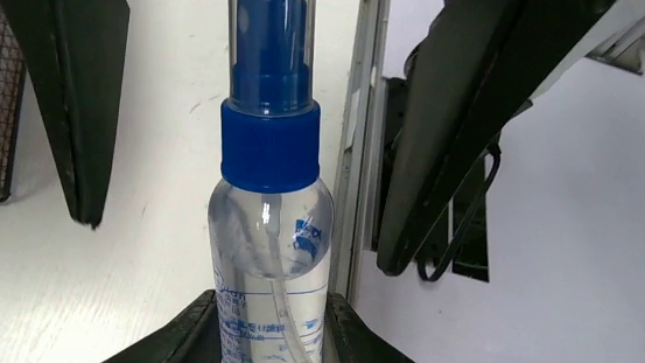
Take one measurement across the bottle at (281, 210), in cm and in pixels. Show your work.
True size ≈ 3.0 cm
Edge pixels: (209, 210), (331, 210)
Size in the image = 331 - 209 = 122 px
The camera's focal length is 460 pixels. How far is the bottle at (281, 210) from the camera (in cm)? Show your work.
Depth = focal length · true size / size in the image = 460 · 3.0 / 122 = 11.3 cm
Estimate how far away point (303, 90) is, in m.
0.099
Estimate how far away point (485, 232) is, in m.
0.444
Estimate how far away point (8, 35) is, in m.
0.407
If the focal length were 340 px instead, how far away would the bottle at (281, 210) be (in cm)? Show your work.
Depth = focal length · true size / size in the image = 340 · 3.0 / 122 = 8.4 cm
